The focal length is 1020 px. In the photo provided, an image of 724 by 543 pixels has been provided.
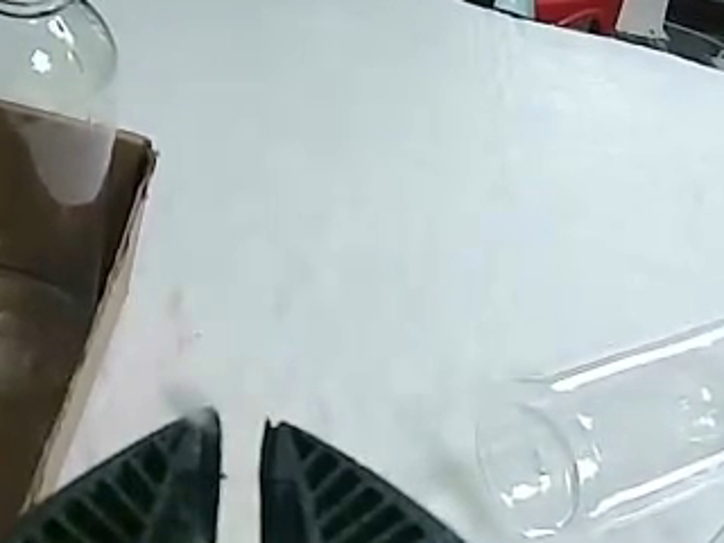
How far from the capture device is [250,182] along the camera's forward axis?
0.323 meters

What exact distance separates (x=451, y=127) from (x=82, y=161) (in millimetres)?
188

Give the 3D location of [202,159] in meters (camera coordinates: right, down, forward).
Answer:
(-0.051, -0.036, 0.324)

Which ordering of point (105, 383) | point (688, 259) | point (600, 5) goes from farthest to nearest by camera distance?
point (600, 5) > point (688, 259) > point (105, 383)

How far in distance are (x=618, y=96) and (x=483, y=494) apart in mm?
218

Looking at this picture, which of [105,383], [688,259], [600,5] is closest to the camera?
[105,383]

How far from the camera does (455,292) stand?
311 mm

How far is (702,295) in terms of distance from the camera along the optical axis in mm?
342

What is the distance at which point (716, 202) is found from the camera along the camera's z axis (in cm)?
38.5

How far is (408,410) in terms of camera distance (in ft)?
0.902

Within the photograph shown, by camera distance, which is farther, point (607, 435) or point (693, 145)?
point (693, 145)

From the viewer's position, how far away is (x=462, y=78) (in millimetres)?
401

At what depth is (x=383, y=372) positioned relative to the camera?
0.922ft

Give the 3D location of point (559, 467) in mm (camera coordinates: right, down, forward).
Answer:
(52, 52, 273)

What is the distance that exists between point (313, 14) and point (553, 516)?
228 mm

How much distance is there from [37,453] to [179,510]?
0.127m

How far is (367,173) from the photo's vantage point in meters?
0.342

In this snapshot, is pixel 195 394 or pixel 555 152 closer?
pixel 195 394

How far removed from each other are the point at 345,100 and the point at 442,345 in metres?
0.115

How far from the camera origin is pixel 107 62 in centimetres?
20.9

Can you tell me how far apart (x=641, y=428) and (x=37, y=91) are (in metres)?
0.185

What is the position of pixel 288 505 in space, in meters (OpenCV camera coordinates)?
(-0.009, 0.028, 0.120)
